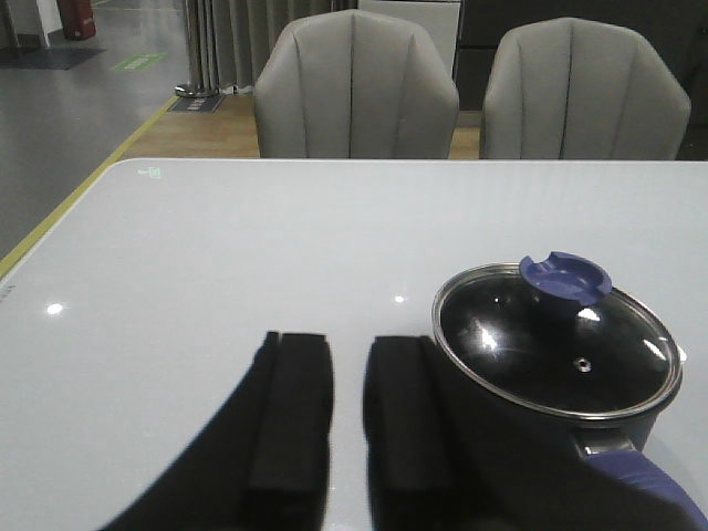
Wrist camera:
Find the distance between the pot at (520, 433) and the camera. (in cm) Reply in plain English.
In camera coordinates, the pot at (520, 433) has a depth of 8.7 cm.
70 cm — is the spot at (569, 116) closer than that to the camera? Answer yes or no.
No.
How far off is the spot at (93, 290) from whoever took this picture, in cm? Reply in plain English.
From where the picture was taken, the spot at (93, 290) is about 58.1 cm away.
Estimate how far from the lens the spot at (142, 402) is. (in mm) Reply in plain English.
Measured from the camera, the spot at (142, 402) is 450 mm away.
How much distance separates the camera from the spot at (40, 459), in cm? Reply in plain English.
The z-distance from the camera to the spot at (40, 459) is 40.1 cm.
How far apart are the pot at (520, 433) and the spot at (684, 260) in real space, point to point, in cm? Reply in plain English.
The actual distance between the pot at (520, 433) and the spot at (684, 260) is close to 68.3 cm.
